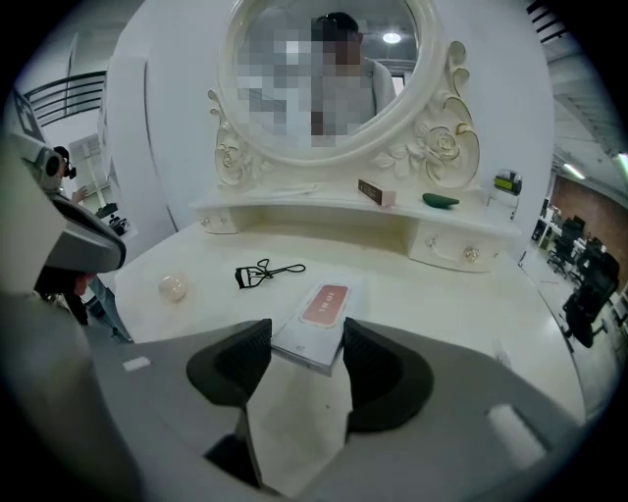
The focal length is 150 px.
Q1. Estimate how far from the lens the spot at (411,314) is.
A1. 140mm

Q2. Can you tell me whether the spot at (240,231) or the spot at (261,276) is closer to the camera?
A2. the spot at (261,276)

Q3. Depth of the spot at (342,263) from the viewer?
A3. 230mm

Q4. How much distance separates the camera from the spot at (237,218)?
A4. 347mm

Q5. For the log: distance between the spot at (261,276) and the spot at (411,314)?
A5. 199mm

